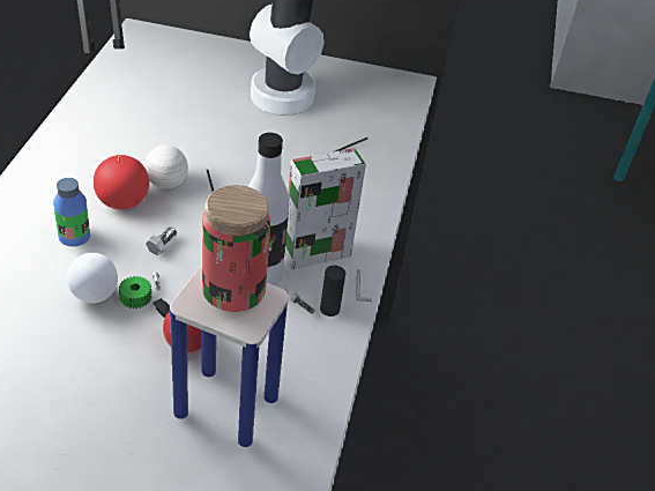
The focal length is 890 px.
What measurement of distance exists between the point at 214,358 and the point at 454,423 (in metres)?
0.966

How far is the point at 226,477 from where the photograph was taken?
3.311 feet

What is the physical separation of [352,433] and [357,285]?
2.368 ft

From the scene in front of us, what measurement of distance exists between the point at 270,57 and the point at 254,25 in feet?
0.190

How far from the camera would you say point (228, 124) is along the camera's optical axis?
59.22 inches

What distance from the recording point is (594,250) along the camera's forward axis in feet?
7.833

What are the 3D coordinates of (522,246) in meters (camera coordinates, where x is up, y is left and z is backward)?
(-0.003, -0.506, -2.370)

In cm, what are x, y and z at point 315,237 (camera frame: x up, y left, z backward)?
(1.1, 1.6, -123.8)

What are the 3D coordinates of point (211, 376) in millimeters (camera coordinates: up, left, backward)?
(-163, 144, -1111)

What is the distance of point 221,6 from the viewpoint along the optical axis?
5.472 ft

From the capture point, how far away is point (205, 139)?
1468mm

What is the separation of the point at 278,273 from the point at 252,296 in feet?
0.979

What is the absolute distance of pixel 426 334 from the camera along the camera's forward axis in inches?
83.13

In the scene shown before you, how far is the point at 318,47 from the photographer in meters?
1.491

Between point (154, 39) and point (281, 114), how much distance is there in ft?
1.089

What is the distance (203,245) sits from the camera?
2.956 feet

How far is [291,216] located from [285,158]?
255 millimetres

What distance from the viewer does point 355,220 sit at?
4.087 feet
